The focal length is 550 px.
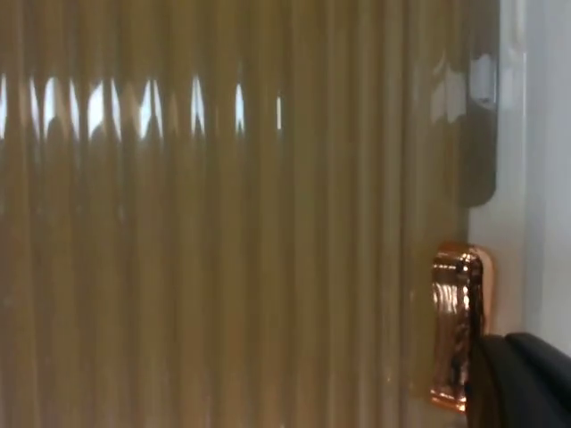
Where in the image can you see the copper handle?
(459, 326)

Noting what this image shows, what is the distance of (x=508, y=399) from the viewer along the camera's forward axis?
0.089 m

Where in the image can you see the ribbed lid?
(223,250)

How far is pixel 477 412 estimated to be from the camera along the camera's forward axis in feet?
0.368

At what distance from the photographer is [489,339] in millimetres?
114
